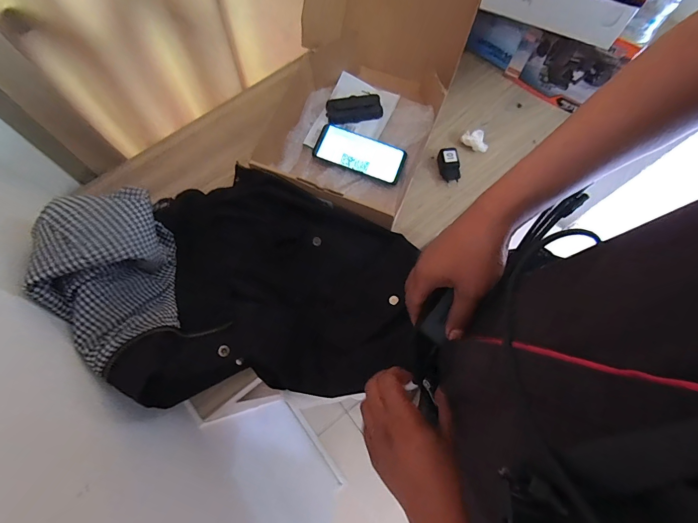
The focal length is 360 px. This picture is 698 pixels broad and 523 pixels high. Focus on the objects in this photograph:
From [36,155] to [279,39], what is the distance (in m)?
0.507

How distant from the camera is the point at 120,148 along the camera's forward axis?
78.1cm

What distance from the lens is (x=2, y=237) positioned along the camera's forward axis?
16.94 inches

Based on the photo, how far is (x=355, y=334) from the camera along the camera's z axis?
1.721 feet

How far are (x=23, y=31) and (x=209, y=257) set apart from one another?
435mm

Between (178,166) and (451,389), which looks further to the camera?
(178,166)

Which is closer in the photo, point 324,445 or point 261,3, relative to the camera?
point 261,3

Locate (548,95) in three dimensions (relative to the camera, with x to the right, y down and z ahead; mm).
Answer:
(398, -330, 713)

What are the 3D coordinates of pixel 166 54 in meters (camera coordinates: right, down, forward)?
(-0.330, -0.375, 0.647)

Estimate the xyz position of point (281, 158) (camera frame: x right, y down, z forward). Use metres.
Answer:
(-0.127, -0.195, 0.675)

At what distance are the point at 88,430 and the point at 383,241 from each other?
439mm

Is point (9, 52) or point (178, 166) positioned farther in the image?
point (178, 166)

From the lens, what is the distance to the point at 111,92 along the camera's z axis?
2.148 feet

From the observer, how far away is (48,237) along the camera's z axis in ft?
1.301

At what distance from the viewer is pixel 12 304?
36.9 centimetres

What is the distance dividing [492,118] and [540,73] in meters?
0.120

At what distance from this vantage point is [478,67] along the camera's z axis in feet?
2.442

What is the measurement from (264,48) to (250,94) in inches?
6.17

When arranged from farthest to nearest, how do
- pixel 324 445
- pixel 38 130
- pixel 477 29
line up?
pixel 324 445, pixel 477 29, pixel 38 130

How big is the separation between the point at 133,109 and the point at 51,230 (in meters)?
0.404

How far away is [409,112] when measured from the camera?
0.709 m

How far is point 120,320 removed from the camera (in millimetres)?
431

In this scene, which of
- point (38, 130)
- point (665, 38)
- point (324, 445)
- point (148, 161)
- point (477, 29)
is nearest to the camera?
point (665, 38)
